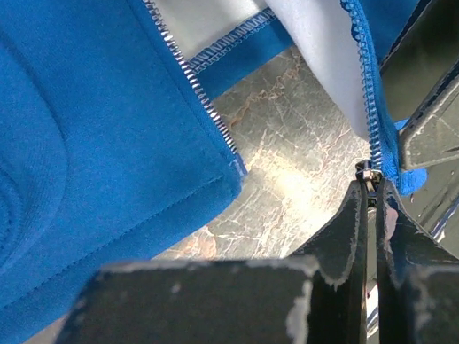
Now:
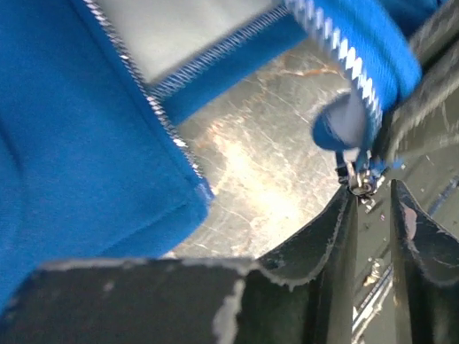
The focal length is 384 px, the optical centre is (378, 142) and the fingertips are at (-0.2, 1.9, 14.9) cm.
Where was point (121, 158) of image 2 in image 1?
[159, 130]
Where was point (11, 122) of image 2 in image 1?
[53, 91]
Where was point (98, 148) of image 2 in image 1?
[137, 119]
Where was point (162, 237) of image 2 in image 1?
[197, 211]
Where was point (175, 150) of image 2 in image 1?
[210, 124]
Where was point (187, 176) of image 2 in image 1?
[221, 151]
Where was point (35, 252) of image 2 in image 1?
[78, 220]
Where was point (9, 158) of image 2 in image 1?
[53, 126]
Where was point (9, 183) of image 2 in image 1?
[53, 151]
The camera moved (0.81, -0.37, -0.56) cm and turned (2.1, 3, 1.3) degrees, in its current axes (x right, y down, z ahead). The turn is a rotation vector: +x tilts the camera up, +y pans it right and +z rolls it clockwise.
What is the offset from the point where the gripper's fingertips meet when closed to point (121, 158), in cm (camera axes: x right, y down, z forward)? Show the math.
In image 1: (159, 130)
Lens distortion: small
Corrected for the turn = (159, 130) rotated by (-2.1, -3, -1.3) degrees = (132, 149)
Shift in x = 132 - 121 = 11 px
Pixels from centre = 132 - 378 = -246 px
Depth = (focal length · move right - pixels from centre · move ahead) / shift = (384 · 0.81 - (-246) · (-0.56)) / 11 = (311.04 - 137.76) / 11 = 173.28 / 11 = 15.8 cm
Right of the camera = (x - centre x) · depth / focal length = (121 - 378) · 15.8 / 384 = -10.6 cm
Down from the camera = (y - centre y) · depth / focal length = (158 - 142) · 15.8 / 384 = 0.7 cm
From the fingertips = (right, down, depth) - fingertips = (-10.6, 0.7, 15.8) - (-0.2, 1.9, 14.9) = (-10.4, -1.2, 0.9) cm
Between the fingers? no
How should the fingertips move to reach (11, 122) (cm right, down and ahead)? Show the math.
In image 1: (53, 91)
Lens distortion: small
Corrected for the turn = (53, 91) rotated by (-2.1, -3, -1.3) degrees = (17, 111)
Shift in y = 111 - 122 = -11 px
Pixels from centre = 111 - 142 = -31 px
Depth = (focal length · move down - pixels from centre · move ahead) / shift = (384 · (-0.37) - (-31) · (-0.56)) / (-11) = (-142.08 - 17.36) / (-11) = -159.44 / (-11) = 14.5 cm
Right of the camera ≈ -14.0 cm
Down from the camera ≈ -0.7 cm
From the fingertips = (right, down, depth) - fingertips = (-14.0, -0.7, 14.5) - (-0.2, 1.9, 14.9) = (-13.8, -2.6, -0.4) cm
Between the fingers? no
